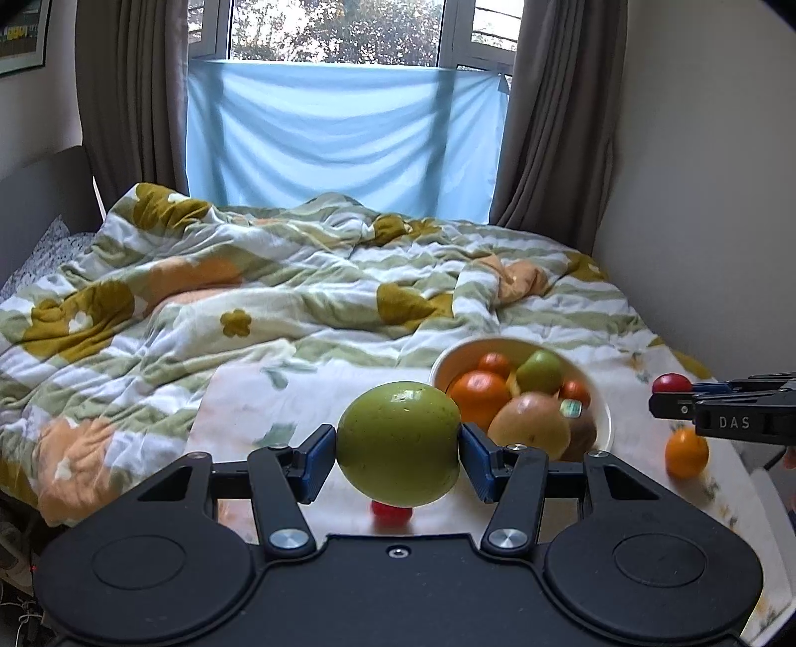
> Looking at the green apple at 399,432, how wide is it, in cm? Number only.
4
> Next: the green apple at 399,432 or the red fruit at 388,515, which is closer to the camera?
green apple
